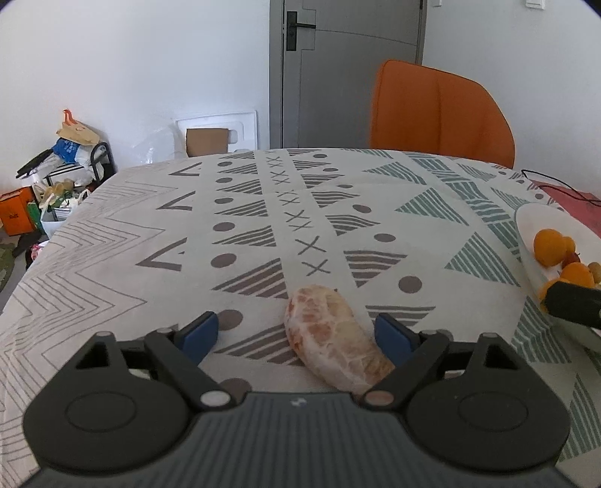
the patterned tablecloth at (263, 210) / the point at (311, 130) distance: 140 centimetres
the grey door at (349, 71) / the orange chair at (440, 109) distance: 92 centimetres
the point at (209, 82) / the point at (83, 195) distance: 91 centimetres
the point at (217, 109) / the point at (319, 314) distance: 151 centimetres
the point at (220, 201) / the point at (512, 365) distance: 26 centimetres
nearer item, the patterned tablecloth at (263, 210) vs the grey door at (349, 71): The patterned tablecloth
